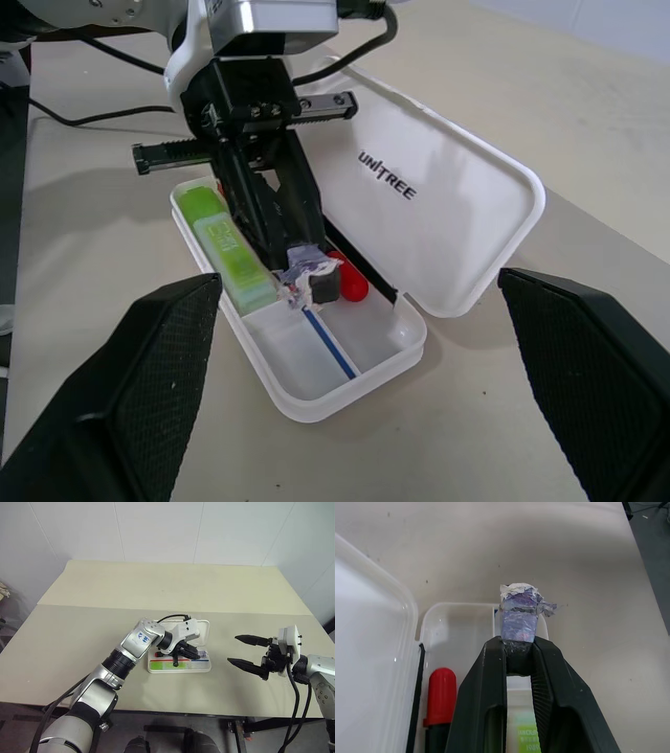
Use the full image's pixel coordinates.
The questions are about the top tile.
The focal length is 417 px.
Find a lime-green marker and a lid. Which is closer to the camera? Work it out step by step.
Lime-green marker: at (226, 252), depth ≈ 25.3 cm
Lid: at (439, 208), depth ≈ 22.1 cm
Compare the depths: 22.1 < 25.3
Closer to the camera: lid
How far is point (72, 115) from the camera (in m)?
0.400
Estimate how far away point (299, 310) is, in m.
0.236
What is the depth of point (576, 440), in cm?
7.1
